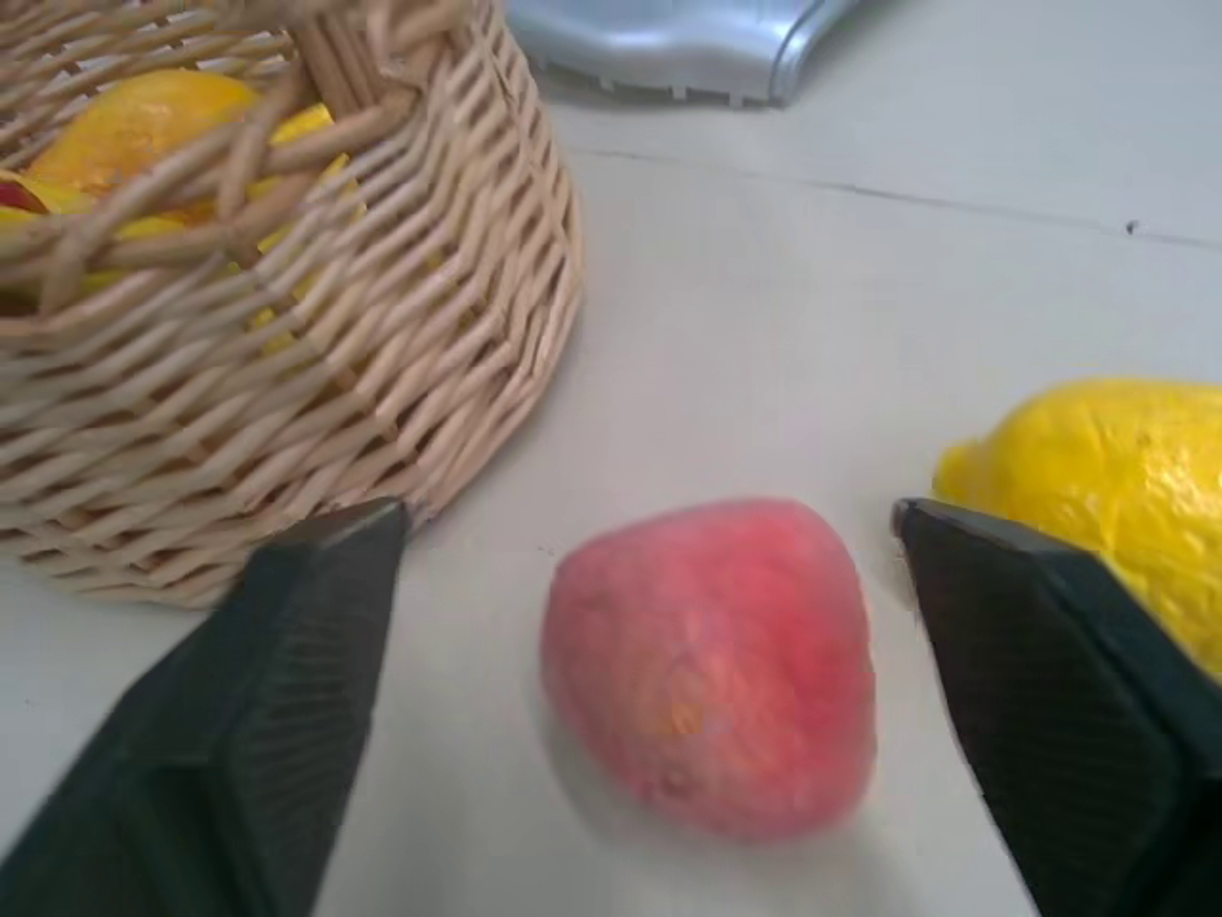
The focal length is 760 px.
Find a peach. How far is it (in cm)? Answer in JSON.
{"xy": [713, 661], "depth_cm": 11.0}
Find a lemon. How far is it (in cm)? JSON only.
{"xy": [1096, 501], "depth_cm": 12.3}
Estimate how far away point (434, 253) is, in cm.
15.9
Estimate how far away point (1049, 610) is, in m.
0.069
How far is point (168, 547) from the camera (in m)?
0.165
